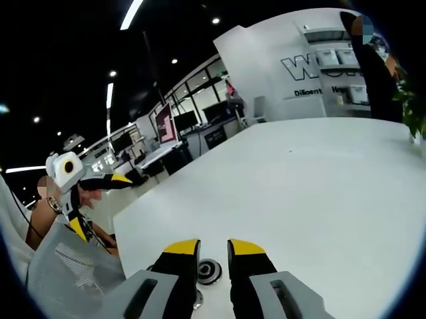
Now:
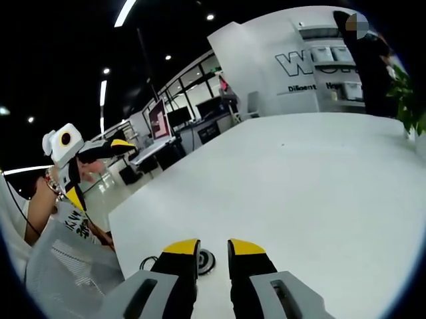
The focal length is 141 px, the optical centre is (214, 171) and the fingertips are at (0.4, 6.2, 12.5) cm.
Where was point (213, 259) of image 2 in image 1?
[219, 269]
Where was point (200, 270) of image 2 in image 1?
[206, 279]
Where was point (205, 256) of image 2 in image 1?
[211, 267]
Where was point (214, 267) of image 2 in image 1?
[221, 277]
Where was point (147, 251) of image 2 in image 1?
[152, 257]
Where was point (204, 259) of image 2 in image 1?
[211, 269]
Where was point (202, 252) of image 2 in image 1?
[209, 262]
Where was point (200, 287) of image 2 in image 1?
[205, 296]
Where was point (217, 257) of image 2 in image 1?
[222, 266]
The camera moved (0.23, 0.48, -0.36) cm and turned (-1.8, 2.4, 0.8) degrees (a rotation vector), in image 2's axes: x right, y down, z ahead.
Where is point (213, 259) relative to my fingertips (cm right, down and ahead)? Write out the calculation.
In image 1: (219, 269)
Lens distortion: too large to triangulate
Depth by eye ≈ 17.4 cm
Right of the camera ≈ -0.1 cm
Down from the camera ≈ 12.7 cm
Offset = (right, down, depth) − fingertips = (-0.1, 12.7, 17.4) − (0.4, 6.2, 12.5) = (-0.5, 6.5, 4.9) cm
Between the fingers? no
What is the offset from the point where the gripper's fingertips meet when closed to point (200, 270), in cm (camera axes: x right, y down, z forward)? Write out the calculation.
In image 1: (206, 279)
Lens distortion: too large to triangulate
Depth by eye ≈ 15.9 cm
Right of the camera ≈ -2.0 cm
Down from the camera ≈ 13.6 cm
Offset = (right, down, depth) − fingertips = (-2.0, 13.6, 15.9) − (0.4, 6.2, 12.5) = (-2.4, 7.4, 3.4) cm
Between the fingers? no
